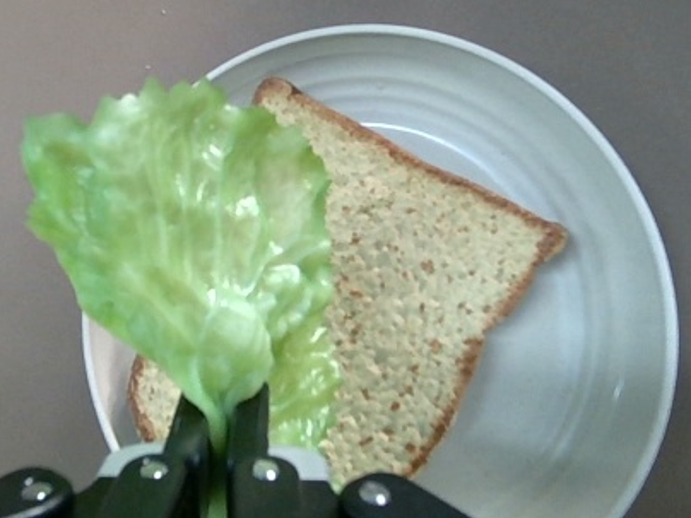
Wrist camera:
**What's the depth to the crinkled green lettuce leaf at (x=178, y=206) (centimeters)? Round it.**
15 cm

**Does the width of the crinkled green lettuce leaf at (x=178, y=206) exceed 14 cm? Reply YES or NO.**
NO

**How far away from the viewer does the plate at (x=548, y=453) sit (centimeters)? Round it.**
21 cm

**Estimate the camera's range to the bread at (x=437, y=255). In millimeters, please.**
217 mm

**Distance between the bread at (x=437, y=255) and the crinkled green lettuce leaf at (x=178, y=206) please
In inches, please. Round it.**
4 in

